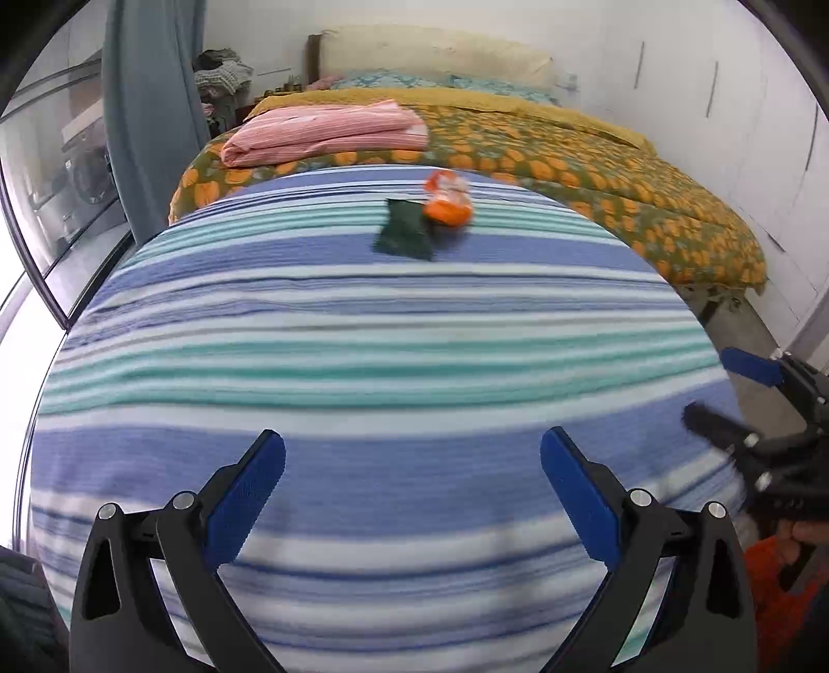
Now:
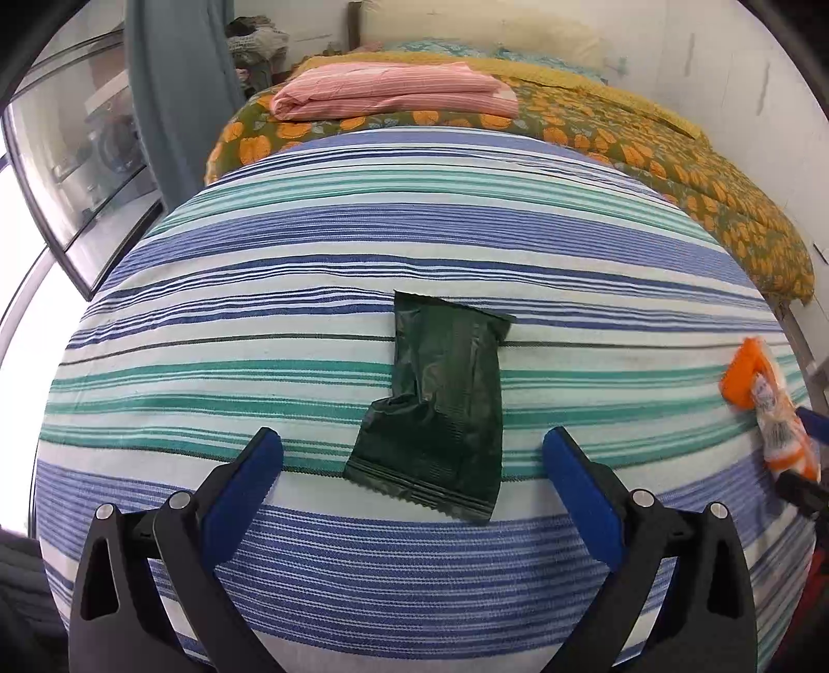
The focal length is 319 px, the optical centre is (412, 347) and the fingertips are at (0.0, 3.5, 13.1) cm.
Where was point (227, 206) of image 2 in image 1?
[183, 243]
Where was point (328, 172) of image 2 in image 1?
[259, 214]
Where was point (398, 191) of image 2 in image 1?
[319, 226]
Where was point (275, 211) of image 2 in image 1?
[217, 248]
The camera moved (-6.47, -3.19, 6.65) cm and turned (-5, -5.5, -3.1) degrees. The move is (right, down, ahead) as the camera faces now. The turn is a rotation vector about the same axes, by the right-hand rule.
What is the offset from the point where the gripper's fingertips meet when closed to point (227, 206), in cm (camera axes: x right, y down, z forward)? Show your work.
In image 1: (183, 243)
Lens distortion: too large to triangulate
Depth by eye: about 22.1 cm
Right of the camera: about -16.0 cm
Down from the camera: about -12.2 cm
Offset = (right, down, depth) - fingertips = (-16.0, -12.2, 22.1) - (0.0, 3.5, 13.1) = (-16.0, -15.7, 9.0) cm
Between the fingers? no
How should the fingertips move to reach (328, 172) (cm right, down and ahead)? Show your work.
In image 1: (259, 214)
Lens distortion: too large to triangulate
Depth by eye: about 24.6 cm
Right of the camera: about -7.5 cm
Down from the camera: about -15.6 cm
Offset = (right, down, depth) - fingertips = (-7.5, -15.6, 24.6) - (0.0, 3.5, 13.1) = (-7.5, -19.1, 11.5) cm
Between the fingers? no
